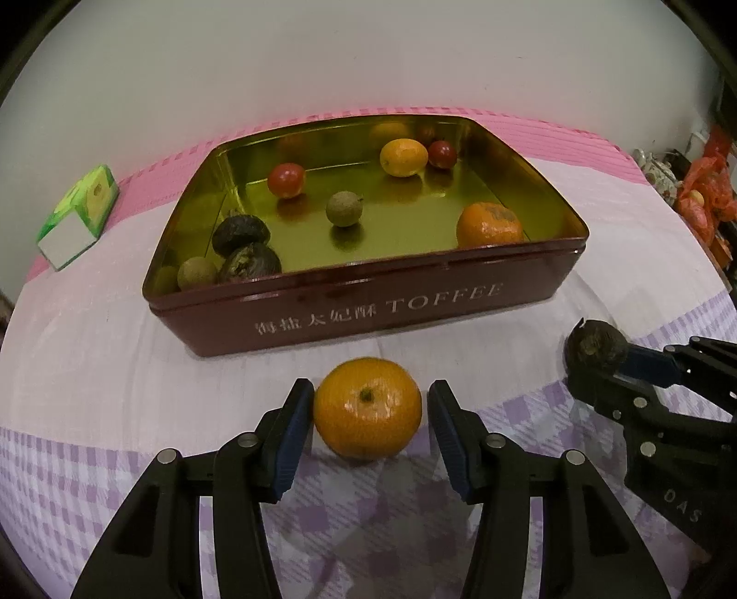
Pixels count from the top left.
Pixel (x=251, y=313) — depth? A rough figure will do.
0.11 m
I need to know which is nearer the camera, pixel (x=279, y=82) or pixel (x=465, y=519).
Pixel (x=465, y=519)
How long would a straight line from the orange @ (x=369, y=408) to pixel (x=281, y=420) be? A rough figure will do.
0.03 m
how far away is the orange @ (x=369, y=408) from the camera in this shot
A rough figure will do.
0.09 m
Quick one: pixel (x=282, y=544) or pixel (x=385, y=78), which is farther out from the camera?
Pixel (x=385, y=78)
i need the depth for pixel (x=281, y=420)
A rough figure will do.
0.09 m
How much is the distance from pixel (x=279, y=82) to pixel (x=508, y=456)? A rough figure will do.
0.44 m
